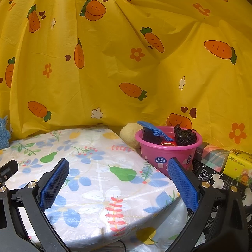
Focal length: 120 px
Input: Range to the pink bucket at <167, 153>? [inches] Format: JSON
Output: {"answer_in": 12.4}
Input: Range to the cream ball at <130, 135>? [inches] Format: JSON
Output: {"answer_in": 23.4}
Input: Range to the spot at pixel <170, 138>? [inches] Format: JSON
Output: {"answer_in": 14.2}
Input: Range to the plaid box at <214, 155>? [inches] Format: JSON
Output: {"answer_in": 14.3}
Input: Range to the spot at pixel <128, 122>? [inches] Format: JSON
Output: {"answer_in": 28.3}
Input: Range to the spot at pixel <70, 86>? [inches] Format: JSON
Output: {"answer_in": 19.9}
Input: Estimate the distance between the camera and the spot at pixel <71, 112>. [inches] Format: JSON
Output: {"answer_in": 22.3}
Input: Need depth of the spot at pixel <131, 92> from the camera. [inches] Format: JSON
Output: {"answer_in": 27.5}
